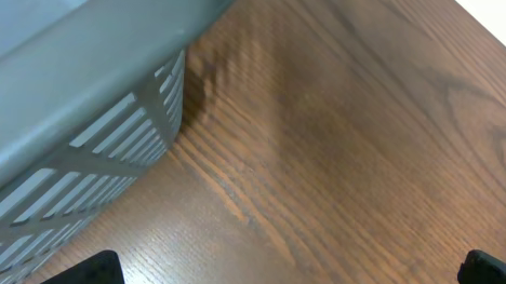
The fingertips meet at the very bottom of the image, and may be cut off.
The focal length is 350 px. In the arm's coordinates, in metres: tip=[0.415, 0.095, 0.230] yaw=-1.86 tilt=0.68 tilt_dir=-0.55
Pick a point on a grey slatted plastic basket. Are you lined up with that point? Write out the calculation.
Grey slatted plastic basket: at (63, 54)
Spot straight below the gripper: (232, 232)
Gap right in the picture ≈ -0.056 m
Gap up in the picture ≈ 0.051 m
Picture right, in the arm's axes = (cos(yaw), sin(yaw)) = (cos(-1.86), sin(-1.86)) = (-0.285, -0.958)
Picture up, in the arm's axes = (-sin(yaw), cos(yaw)) = (0.958, -0.285)
Move = gap right · picture right + gap up · picture up = -0.056 · (-0.285, -0.958) + 0.051 · (0.958, -0.285) = (0.065, 0.039) m
New position = tip + move = (0.415, 0.095) + (0.065, 0.039) = (0.480, 0.134) m
Distance to move = √(0.065² + 0.039²) = 0.076 m
Lined up (within 0.02 m)? 0.076 ≥ 0.02, so no
